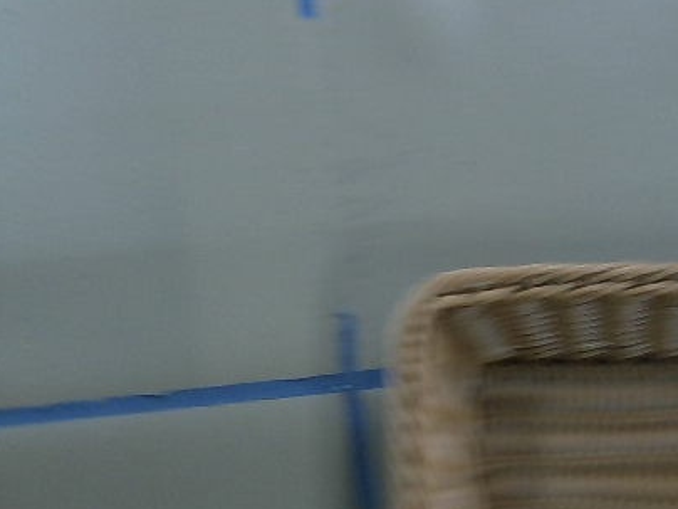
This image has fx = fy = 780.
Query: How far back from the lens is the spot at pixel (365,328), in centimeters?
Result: 40 centimeters
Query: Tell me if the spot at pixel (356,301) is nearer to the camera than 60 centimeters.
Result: Yes
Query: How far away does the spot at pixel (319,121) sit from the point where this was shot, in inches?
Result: 17 inches
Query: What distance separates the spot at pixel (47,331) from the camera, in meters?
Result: 0.42 meters
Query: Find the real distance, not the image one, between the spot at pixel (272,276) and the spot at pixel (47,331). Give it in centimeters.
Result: 12 centimeters
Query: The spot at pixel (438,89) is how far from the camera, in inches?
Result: 17 inches
